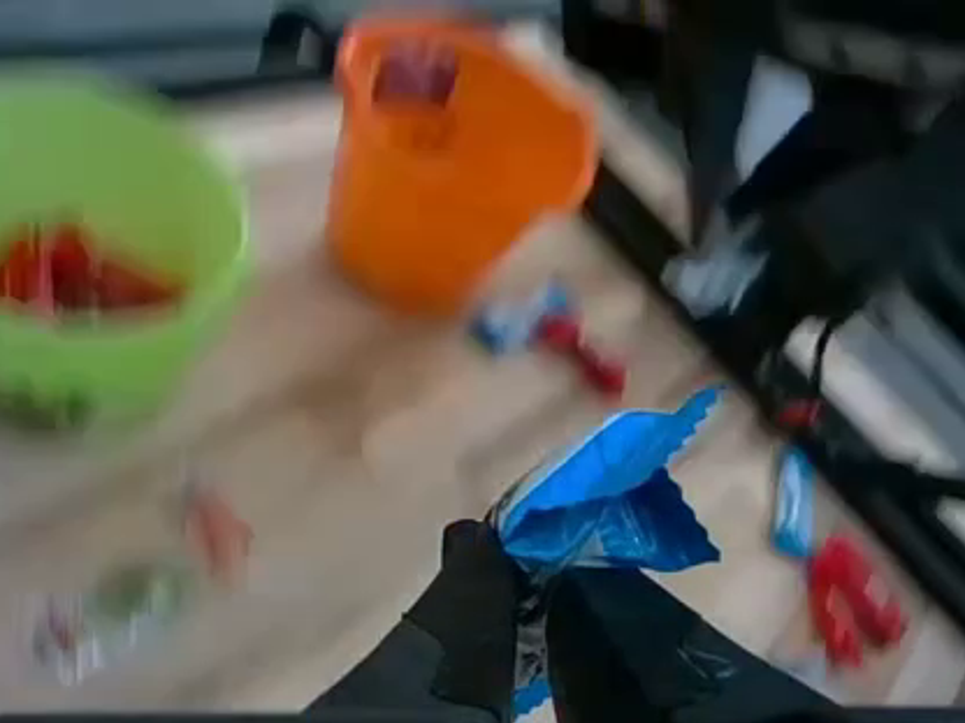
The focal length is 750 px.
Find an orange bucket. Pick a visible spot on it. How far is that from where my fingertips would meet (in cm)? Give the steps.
Where the fingertips would meet: at (531, 556), depth ≈ 11.0 cm
Orange bucket: at (467, 154), depth ≈ 54.1 cm
Ahead = object depth − fingertip depth = 54.1 − 11.0 = 43.1 cm
Right of the fingertips ≈ -0.6 cm
Down from the fingertips ≈ -21.5 cm
Straight-line distance = √(ahead² + right² + down²) = √(43.1² + (-0.6)² + (-21.5)²) = 48.2 cm
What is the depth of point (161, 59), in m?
1.779
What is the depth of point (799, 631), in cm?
51.7
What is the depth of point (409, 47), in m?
0.478
